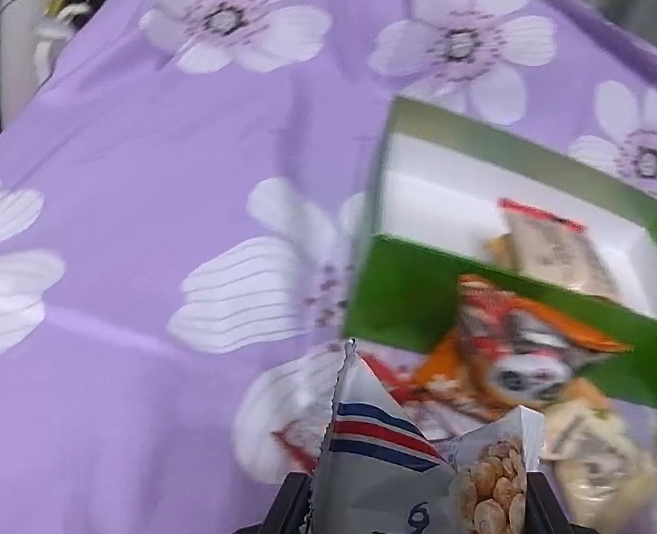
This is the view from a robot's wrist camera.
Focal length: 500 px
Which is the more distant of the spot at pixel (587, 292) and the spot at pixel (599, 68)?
The spot at pixel (599, 68).
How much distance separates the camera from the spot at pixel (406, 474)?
92 millimeters.
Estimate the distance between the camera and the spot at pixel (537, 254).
270 millimeters.
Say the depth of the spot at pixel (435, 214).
391 millimeters.
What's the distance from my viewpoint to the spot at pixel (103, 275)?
260 millimeters.
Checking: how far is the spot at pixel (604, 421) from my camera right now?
222 millimeters.
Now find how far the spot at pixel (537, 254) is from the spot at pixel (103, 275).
248 millimeters.
